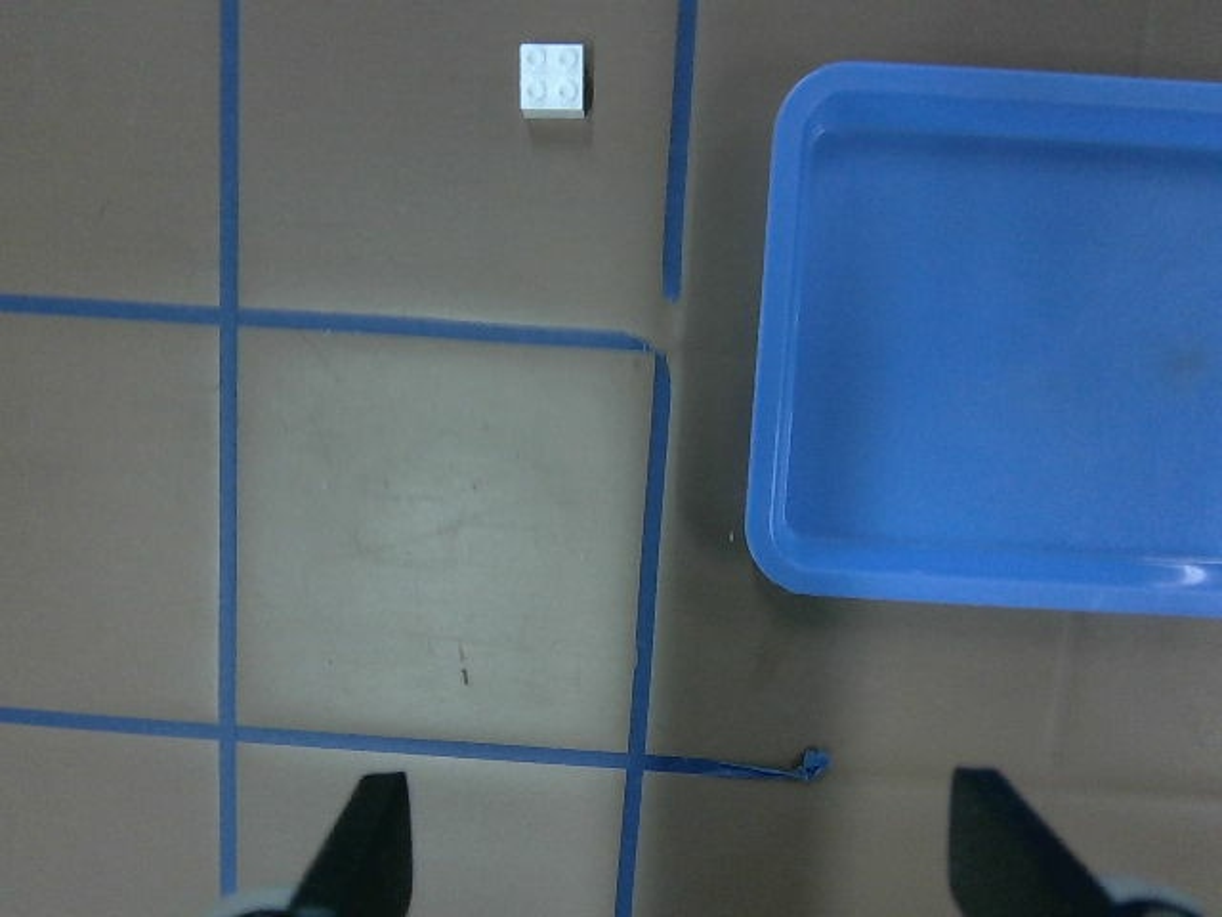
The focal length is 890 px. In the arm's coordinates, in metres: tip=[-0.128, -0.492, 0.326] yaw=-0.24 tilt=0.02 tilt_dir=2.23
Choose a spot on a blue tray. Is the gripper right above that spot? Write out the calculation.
Blue tray: at (990, 367)
Going straight down, the gripper lands at: (650, 500)
Error right in the image ~ 0.186 m
Error up in the image ~ 0.071 m
Image right, in the arm's axes = (cos(yaw), sin(yaw)) = (cos(-0.24), sin(-0.24)) = (0.971, -0.238)
Image up, in the arm's axes = (-sin(yaw), cos(yaw)) = (0.238, 0.971)
Move = error right * image right + error up * image up = 0.186 * (0.971, -0.238) + 0.071 * (0.238, 0.971) = (0.198, 0.025) m
New position = tip + move = (-0.128, -0.492) + (0.198, 0.025) = (0.070, -0.467) m
Length of the move = sqrt(0.198**2 + 0.025**2) = 0.200 m
Lined up (within 0.02 m)? 0.200 >= 0.02, so no
